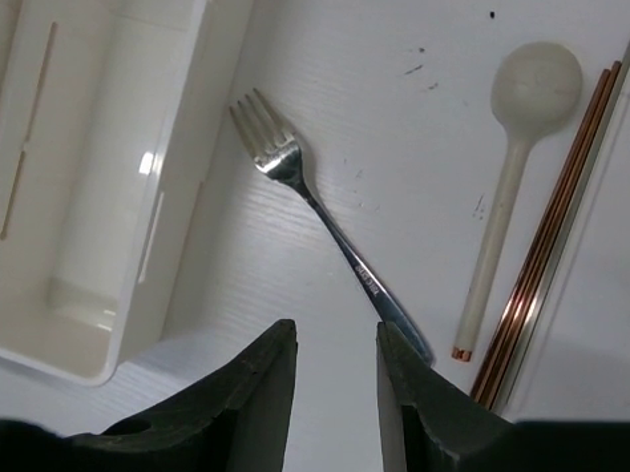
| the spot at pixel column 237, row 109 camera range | 31.8 cm |
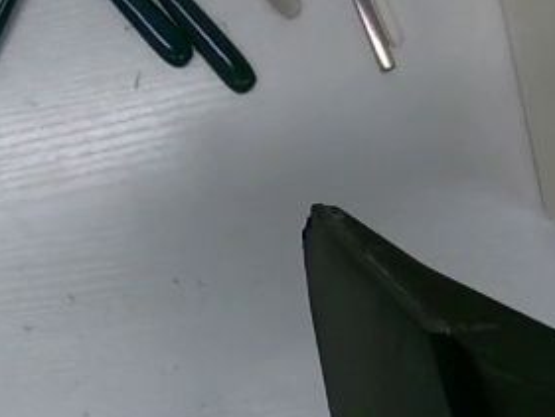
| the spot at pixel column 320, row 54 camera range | 37.5 cm |
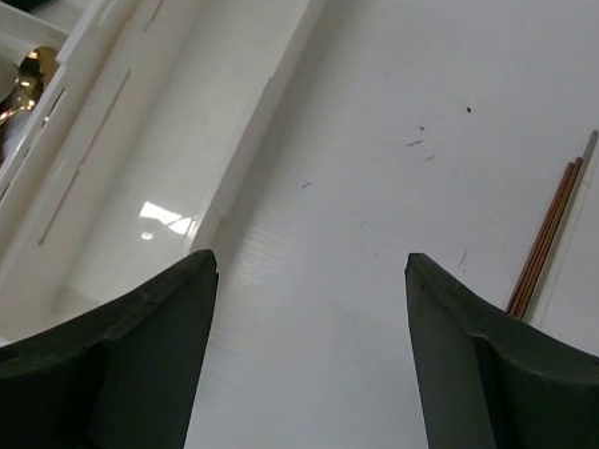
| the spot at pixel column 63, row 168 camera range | 31.6 cm |
